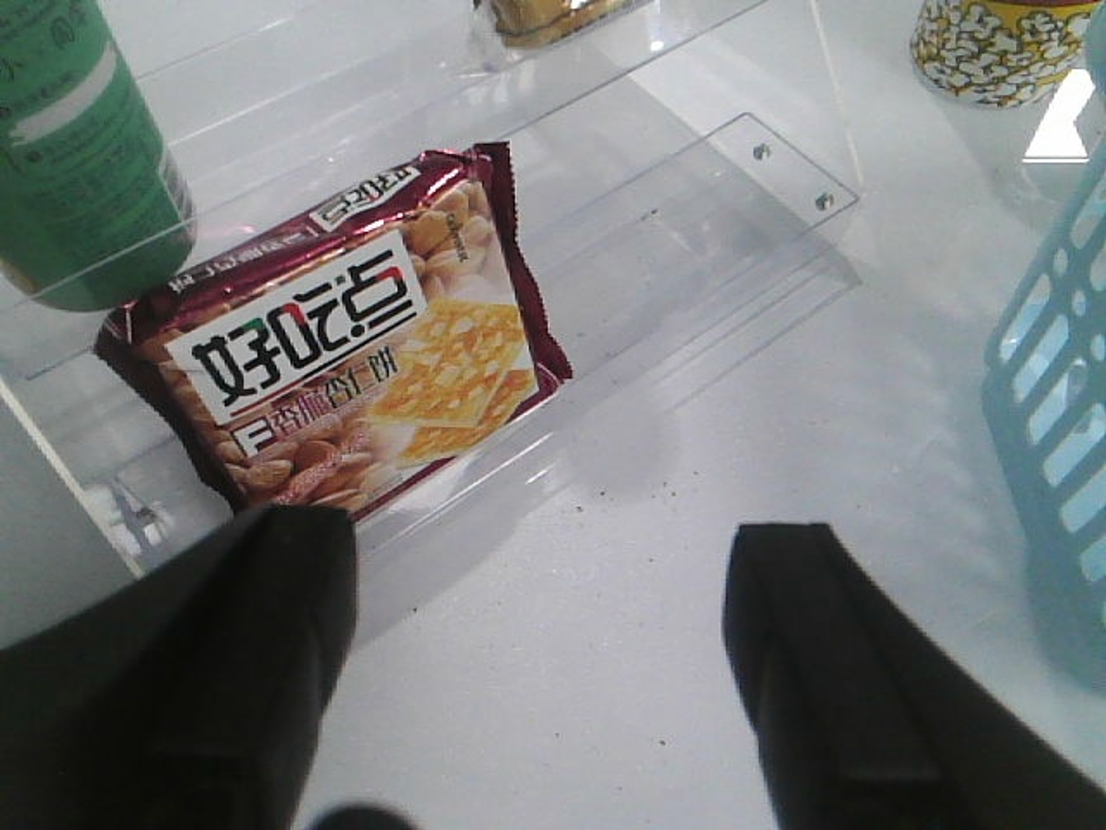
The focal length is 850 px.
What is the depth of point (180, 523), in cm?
35.5
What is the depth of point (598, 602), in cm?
33.7
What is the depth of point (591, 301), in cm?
41.9
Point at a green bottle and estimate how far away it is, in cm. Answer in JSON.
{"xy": [94, 189], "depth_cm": 25.3}
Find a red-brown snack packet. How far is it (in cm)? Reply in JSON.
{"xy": [332, 358], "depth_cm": 28.5}
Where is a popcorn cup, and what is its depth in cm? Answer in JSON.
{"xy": [992, 52], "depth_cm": 46.5}
